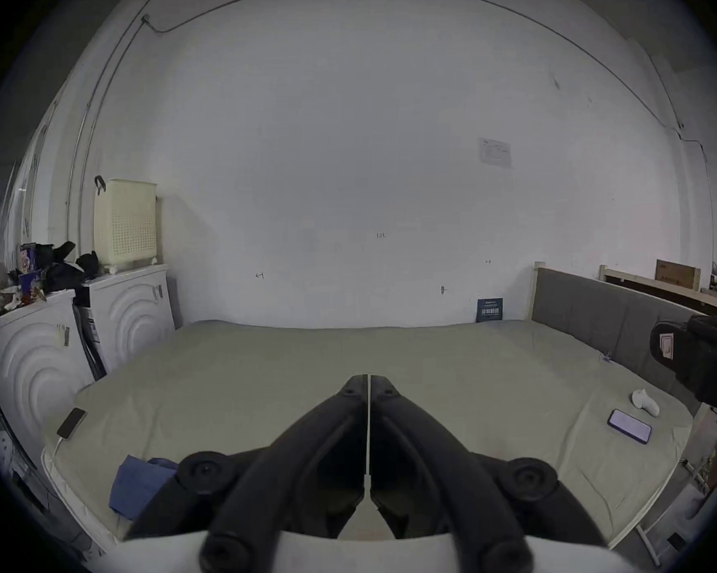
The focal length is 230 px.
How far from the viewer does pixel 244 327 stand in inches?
44.97

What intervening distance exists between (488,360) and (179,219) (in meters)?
1.768

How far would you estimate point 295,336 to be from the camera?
42.00 inches

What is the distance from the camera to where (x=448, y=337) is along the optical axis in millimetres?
1012

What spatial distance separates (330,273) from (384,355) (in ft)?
1.649

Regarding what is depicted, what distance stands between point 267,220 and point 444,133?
3.468ft

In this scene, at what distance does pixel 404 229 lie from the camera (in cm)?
113.5

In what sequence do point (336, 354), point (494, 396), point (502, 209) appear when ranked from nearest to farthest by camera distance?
1. point (494, 396)
2. point (336, 354)
3. point (502, 209)

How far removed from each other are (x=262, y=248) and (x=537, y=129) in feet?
6.047

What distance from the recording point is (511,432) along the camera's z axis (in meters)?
0.419

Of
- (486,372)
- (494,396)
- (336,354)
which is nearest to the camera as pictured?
(494,396)

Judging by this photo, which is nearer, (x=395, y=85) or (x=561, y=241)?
(x=395, y=85)

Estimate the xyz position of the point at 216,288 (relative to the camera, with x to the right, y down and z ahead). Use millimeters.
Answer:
(-827, 18, 1203)

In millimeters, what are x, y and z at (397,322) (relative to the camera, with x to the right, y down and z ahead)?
(208, 195, 1224)

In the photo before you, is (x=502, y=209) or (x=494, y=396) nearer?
(x=494, y=396)

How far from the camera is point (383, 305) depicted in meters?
1.207

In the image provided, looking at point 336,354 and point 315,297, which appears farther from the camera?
point 315,297

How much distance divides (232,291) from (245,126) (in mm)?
942

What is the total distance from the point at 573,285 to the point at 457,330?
0.643m

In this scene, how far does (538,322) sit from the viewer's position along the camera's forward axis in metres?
1.038

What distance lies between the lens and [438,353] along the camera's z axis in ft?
2.860

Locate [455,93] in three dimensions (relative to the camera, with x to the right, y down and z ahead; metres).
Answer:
(0.543, -1.112, 0.956)

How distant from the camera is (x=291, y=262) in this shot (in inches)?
46.09
